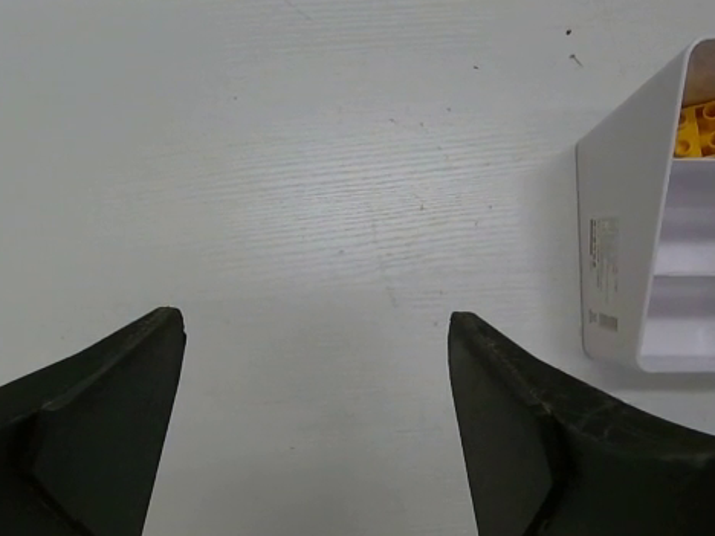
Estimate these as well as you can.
From the camera's point of view, is the spot at pixel x=320, y=507 or the spot at pixel x=161, y=428 farther away?
Answer:
spot at pixel x=320, y=507
Please tell me the depth of the containers at x=614, y=252 as seen from the camera. I need it in centimeters.
Answer:
32.8
Work out how far the spot at pixel x=263, y=324 is from the camera's viewpoint. I need it in centimeters.
Answer:
37.7
Range to the spot at pixel x=239, y=151? I need it in centimeters.
Answer:
38.6
What's the z-distance of the spot at pixel x=22, y=81 from the camera? I need it in centimeters.
Answer:
38.8
